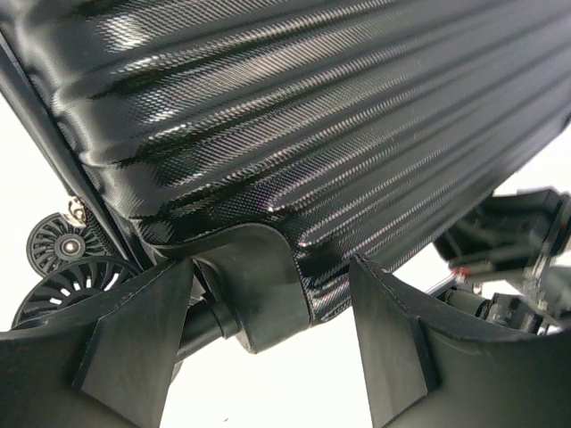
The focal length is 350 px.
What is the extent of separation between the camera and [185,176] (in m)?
0.116

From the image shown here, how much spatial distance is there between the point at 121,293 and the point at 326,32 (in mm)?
114

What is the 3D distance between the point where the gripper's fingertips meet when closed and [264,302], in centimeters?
1.9

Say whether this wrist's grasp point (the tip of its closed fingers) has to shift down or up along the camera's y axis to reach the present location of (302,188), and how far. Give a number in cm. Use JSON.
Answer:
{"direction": "up", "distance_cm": 2.9}

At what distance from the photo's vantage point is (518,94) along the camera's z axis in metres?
0.213

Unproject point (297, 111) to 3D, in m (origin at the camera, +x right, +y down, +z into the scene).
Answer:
(0.004, -0.040, 0.130)

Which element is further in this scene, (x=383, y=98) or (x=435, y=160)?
(x=435, y=160)

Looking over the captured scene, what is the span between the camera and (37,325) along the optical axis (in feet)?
0.233

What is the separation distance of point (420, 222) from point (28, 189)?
270mm

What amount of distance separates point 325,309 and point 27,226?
0.774 feet

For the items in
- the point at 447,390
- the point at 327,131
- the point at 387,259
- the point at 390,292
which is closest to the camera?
the point at 447,390

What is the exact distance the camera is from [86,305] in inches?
3.46

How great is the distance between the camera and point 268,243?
0.441ft

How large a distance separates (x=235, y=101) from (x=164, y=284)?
65 mm

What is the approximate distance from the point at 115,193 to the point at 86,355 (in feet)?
0.215

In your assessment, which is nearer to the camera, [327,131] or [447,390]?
[447,390]

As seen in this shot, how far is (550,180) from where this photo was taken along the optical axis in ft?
2.183

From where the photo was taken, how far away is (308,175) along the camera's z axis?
0.450 feet

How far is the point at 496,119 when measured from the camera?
0.204 meters

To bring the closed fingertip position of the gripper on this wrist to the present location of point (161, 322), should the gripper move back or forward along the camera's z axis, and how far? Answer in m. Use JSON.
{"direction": "back", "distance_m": 0.038}

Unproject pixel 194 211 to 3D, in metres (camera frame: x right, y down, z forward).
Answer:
(-0.032, -0.002, 0.122)

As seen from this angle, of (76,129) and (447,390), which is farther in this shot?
(76,129)

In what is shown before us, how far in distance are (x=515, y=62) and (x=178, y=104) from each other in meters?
0.202

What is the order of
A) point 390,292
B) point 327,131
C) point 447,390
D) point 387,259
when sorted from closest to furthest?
point 447,390
point 390,292
point 327,131
point 387,259

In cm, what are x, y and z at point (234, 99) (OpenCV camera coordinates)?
(-1.7, -4.0, 11.7)

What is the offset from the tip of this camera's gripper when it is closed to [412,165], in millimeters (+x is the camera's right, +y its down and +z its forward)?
(67, -43, 21)

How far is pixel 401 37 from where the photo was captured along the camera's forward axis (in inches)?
6.00
